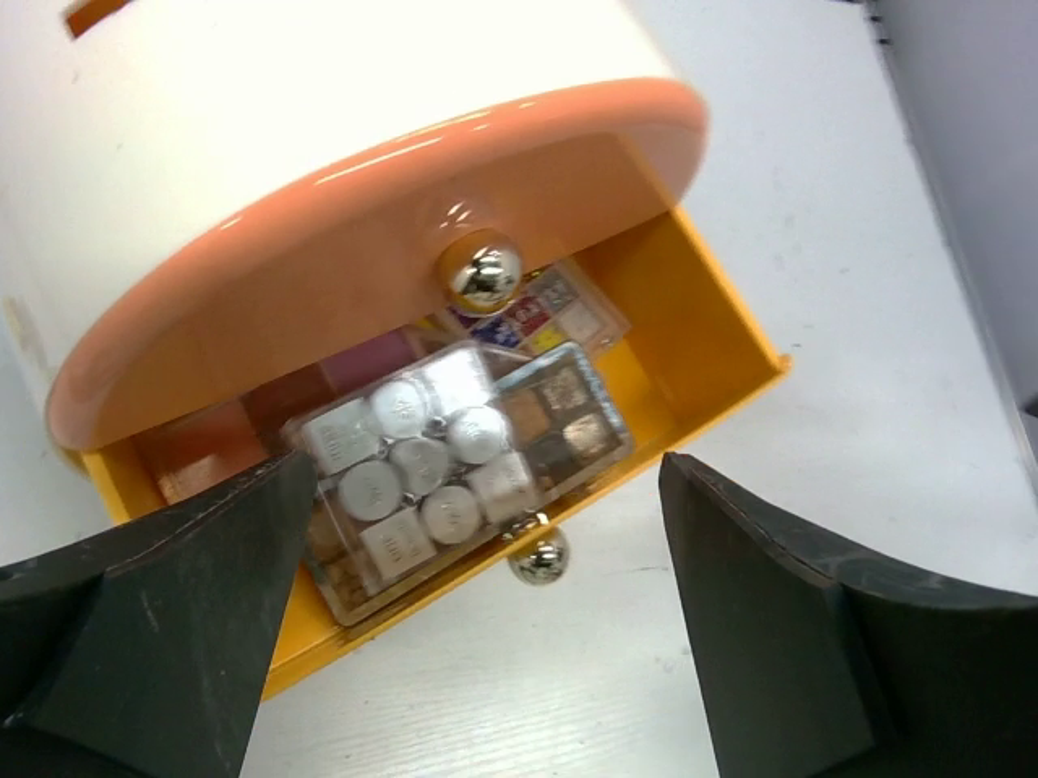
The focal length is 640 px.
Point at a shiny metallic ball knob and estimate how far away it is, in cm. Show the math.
Position in the image: (480, 266)
Endpoints: (464, 236), (500, 309)
Size in the image = √((500 - 464)² + (309 - 236)²) = 81 px
Actual size ≈ 2.1 cm
Depth = focal length × actual size / size in the image = 640 × 2.1 / 81 = 16.6 cm
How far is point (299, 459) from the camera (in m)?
0.143
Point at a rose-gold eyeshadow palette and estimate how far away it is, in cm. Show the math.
Position in the image: (571, 433)
Endpoints: (531, 362), (593, 478)
Size in the image = √((593 - 531)² + (478 - 362)²) = 132 px
Actual size ≈ 5.1 cm
Depth = focal length × actual size / size in the image = 640 × 5.1 / 132 = 24.7 cm
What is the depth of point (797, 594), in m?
0.080
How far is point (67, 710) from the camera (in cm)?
6.9
